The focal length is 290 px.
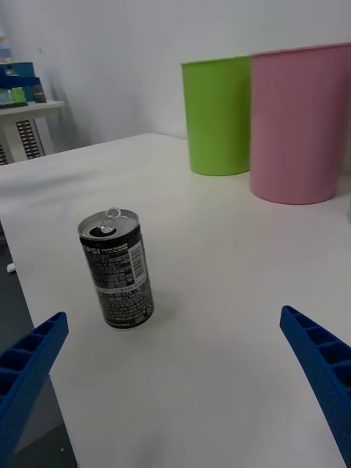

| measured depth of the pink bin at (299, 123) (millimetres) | 410 |
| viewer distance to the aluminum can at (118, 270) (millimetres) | 239 |
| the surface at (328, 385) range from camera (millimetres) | 95 |
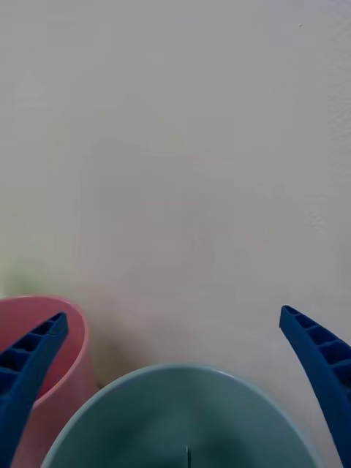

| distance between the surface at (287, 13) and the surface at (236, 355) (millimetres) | 286 |
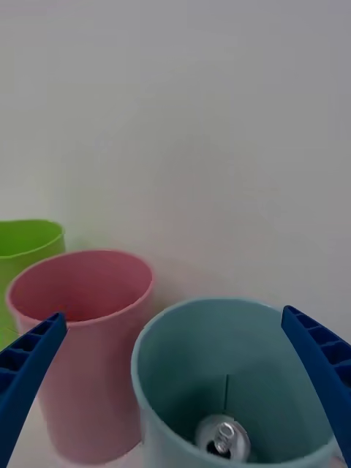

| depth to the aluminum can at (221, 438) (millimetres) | 324 |
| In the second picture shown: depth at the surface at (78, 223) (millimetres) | 337 |
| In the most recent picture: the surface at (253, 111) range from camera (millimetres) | 307 |
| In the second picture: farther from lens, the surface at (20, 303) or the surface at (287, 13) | surface at (20, 303) |
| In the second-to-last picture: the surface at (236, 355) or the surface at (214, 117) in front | surface at (214, 117) |
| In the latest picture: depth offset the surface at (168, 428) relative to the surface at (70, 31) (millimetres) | -227 |
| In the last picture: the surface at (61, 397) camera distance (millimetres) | 309 |
